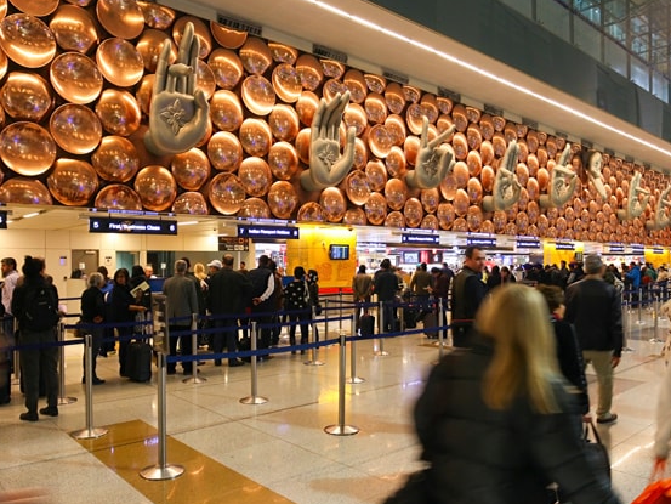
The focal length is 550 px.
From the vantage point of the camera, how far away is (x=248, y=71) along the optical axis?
10482 millimetres

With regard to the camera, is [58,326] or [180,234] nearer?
[58,326]

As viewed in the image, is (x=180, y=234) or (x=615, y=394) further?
(x=180, y=234)

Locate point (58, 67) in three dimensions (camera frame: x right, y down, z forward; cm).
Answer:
(-416, -277, 831)

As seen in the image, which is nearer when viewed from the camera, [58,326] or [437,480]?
[437,480]

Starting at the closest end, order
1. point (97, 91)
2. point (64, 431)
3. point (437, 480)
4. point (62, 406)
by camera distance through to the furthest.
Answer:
point (437, 480), point (64, 431), point (62, 406), point (97, 91)

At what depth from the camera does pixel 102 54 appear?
8.69m

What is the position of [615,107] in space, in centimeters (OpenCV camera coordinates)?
(891, -458, 1759)

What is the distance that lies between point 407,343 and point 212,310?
15.0ft

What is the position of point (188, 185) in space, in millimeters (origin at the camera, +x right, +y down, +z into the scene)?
(-2578, -1167, 9663)

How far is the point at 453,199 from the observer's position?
48.6 feet

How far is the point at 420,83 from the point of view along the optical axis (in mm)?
14068

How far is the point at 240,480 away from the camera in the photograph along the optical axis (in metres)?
4.23

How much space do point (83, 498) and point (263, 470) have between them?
134 centimetres

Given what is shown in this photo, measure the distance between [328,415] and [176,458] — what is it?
1.82 m

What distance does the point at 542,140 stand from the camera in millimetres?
18732

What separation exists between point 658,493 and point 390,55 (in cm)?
1121

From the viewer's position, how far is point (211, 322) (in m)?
9.29

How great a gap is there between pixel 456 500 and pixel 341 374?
3.59 m

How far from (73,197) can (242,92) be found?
3.69 meters

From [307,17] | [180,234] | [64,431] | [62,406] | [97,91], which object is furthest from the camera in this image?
[180,234]

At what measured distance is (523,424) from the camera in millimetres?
1612

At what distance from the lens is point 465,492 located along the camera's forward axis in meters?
1.64
